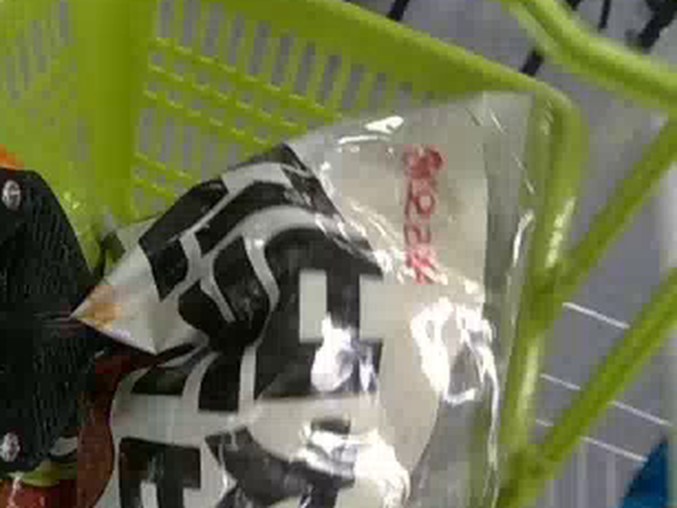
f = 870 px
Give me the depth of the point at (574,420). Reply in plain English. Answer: The z-distance from the camera to the point at (574,420) is 0.223 metres.
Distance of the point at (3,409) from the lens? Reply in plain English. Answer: The point at (3,409) has a depth from the camera of 0.147 metres.
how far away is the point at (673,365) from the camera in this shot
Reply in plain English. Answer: The picture puts the point at (673,365) at a depth of 0.294 metres.
